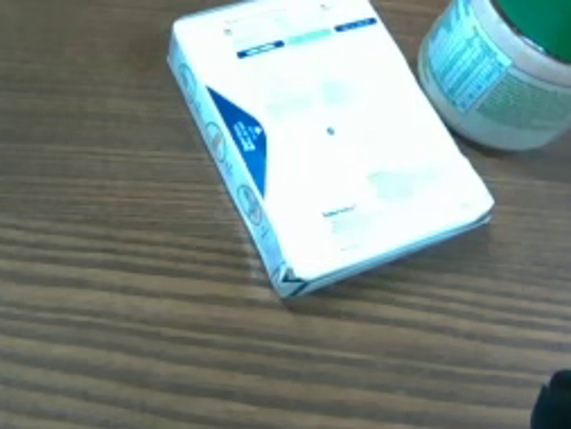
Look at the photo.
**Question:** Point [59, 109] to point [560, 84], how far in millimetres? Reply in plain English.
**Answer:** About 175 mm, straight-line.

**Question:** Looking at this photo, what's the depth of point [520, 418] in millimetres? Reply in plain English.
**Answer:** Depth: 263 mm.

**Question:** Camera distance of point [147, 418] in millimetres? Reply in plain English.
**Answer:** It's about 231 mm away.

**Question:** How far would I have to move to get from point [369, 217] to point [75, 220] in a straight line in millimetres? Reply in plain English.
**Answer:** About 100 mm.

